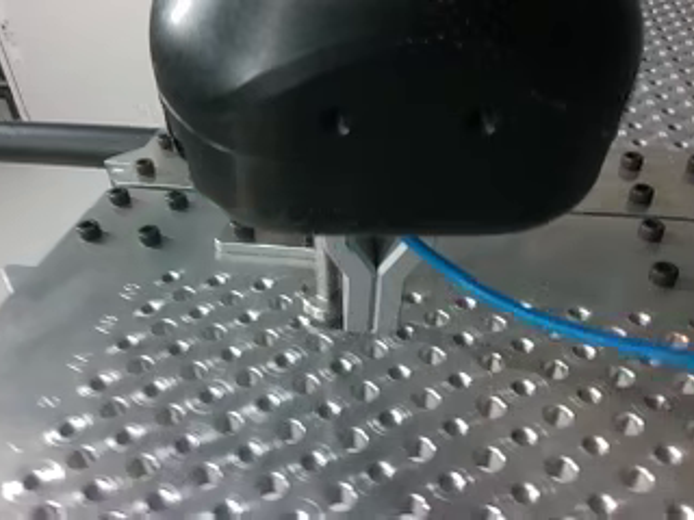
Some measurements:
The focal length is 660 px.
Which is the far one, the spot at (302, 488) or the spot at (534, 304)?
The spot at (534, 304).
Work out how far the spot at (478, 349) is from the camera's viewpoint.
~9.2 inches.
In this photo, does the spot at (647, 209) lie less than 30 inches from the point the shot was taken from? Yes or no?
Yes.
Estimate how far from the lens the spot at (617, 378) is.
~8.7 inches.
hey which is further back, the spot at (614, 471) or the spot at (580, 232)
The spot at (580, 232).
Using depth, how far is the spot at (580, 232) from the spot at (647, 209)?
~1.5 inches.
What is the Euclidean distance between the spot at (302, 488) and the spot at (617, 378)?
~4.3 inches.
